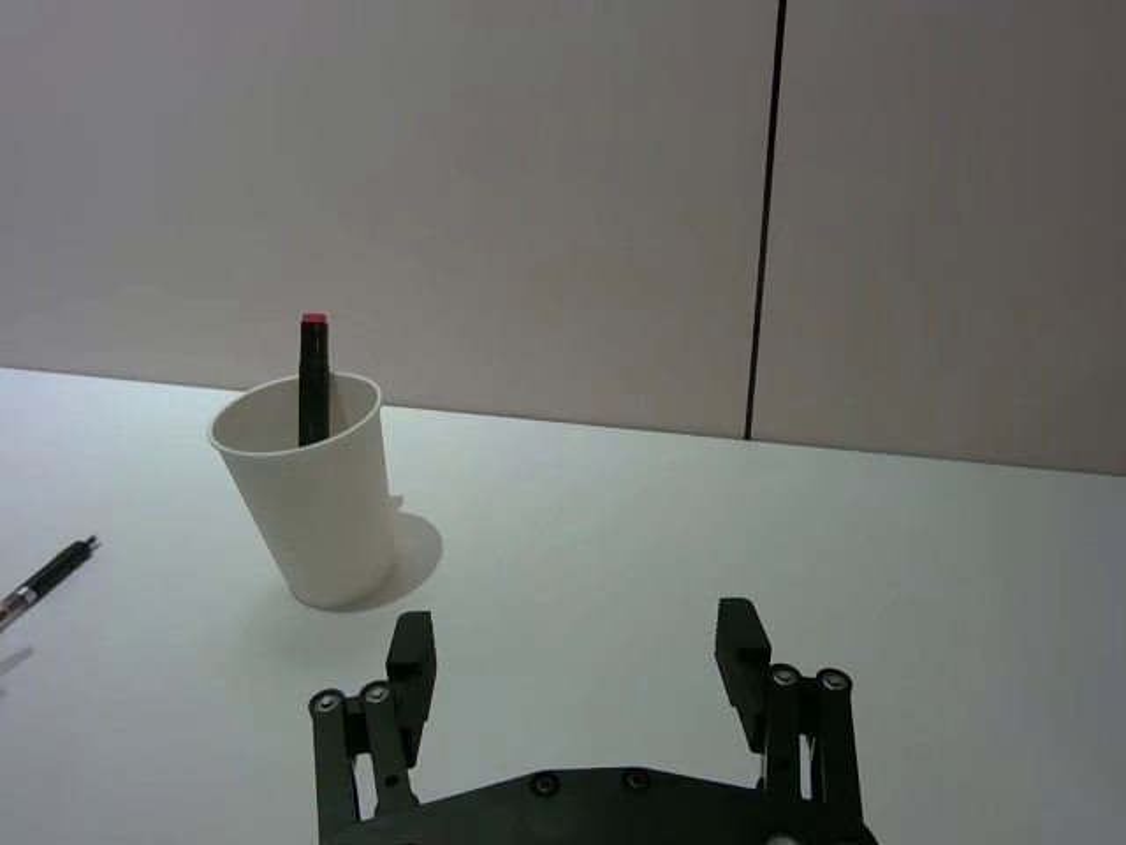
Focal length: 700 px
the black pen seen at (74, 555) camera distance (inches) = 17
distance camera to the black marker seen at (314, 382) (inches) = 15
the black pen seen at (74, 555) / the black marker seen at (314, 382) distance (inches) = 8
